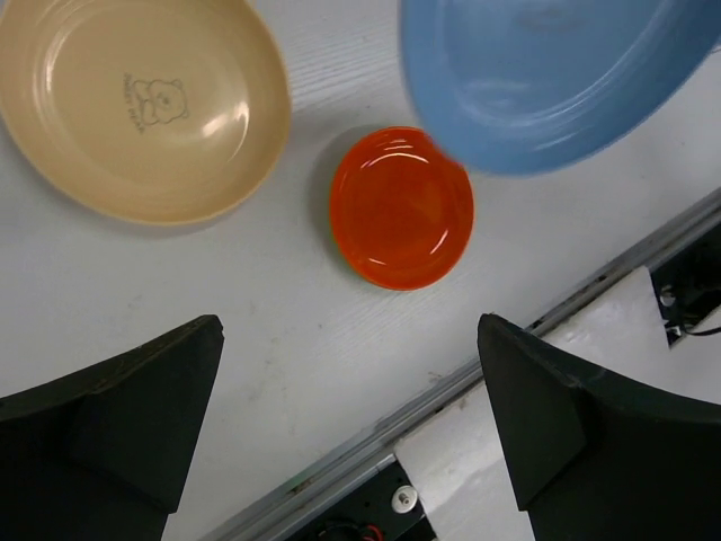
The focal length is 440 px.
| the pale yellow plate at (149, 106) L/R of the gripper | left |
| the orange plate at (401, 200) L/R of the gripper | right |
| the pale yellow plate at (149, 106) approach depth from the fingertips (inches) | 9.2 |
